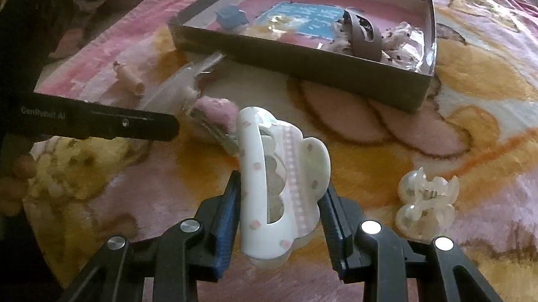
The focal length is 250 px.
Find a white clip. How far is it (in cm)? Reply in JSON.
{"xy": [301, 159], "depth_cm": 10.6}
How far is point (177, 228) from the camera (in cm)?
7.3
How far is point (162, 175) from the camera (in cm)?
16.6
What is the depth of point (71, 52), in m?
0.40
